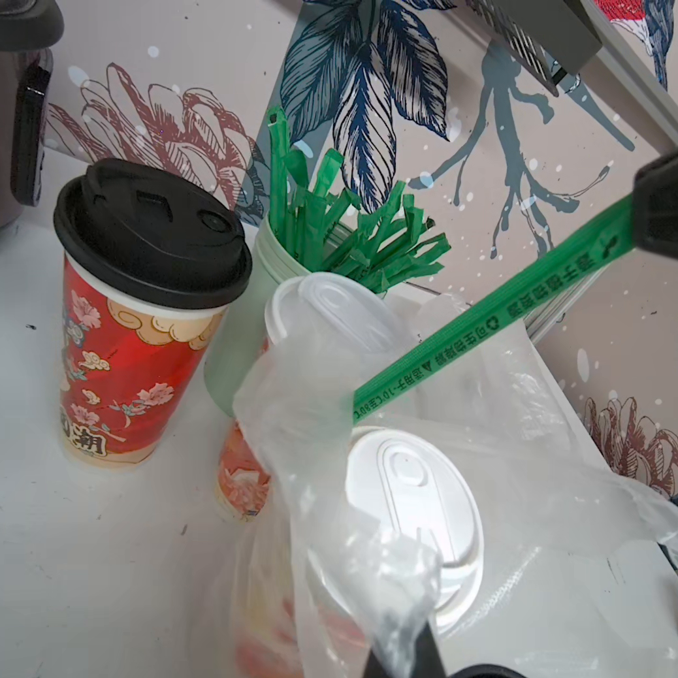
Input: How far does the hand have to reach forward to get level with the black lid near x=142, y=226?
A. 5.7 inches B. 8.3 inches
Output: A
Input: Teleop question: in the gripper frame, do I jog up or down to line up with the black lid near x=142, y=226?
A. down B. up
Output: B
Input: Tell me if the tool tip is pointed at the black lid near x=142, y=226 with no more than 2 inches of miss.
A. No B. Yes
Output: A
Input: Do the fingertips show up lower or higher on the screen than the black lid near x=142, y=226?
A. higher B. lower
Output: B
